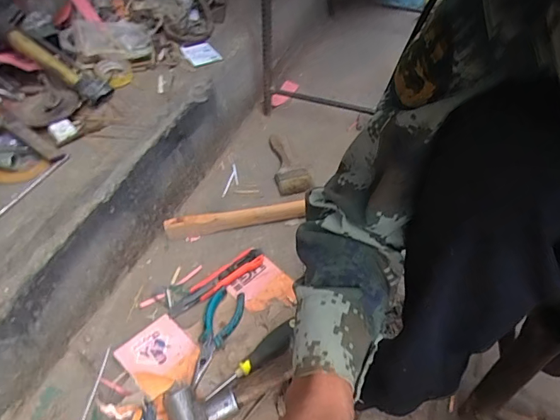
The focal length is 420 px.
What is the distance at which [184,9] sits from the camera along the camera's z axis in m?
0.94

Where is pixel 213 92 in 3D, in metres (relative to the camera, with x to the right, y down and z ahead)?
(-0.132, -0.233, 0.841)

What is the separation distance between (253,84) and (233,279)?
49.0 centimetres

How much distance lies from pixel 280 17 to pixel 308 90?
0.741 ft

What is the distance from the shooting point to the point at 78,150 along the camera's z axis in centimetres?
66.6

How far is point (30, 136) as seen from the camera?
26.58 inches

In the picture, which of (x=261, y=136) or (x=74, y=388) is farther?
(x=261, y=136)

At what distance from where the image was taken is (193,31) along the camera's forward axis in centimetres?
93.3

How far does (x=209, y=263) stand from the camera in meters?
0.73

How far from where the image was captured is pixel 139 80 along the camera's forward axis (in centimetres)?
81.6

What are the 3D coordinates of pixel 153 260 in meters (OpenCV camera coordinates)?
(-0.223, 0.089, 0.742)

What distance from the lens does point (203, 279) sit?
70.1 centimetres

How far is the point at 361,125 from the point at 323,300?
738 millimetres

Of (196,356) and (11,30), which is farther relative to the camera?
(11,30)

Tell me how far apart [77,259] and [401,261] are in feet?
1.46

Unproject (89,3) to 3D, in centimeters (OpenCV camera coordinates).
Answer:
(-39.2, -42.5, 88.4)

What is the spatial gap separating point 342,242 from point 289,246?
0.40m

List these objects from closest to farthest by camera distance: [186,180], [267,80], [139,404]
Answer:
[139,404]
[186,180]
[267,80]

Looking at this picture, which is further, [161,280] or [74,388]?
[161,280]

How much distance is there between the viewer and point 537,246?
0.25m

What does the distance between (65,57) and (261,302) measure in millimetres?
579

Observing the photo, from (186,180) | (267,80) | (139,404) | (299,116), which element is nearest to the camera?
(139,404)

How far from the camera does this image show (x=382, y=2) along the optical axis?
132.9 cm
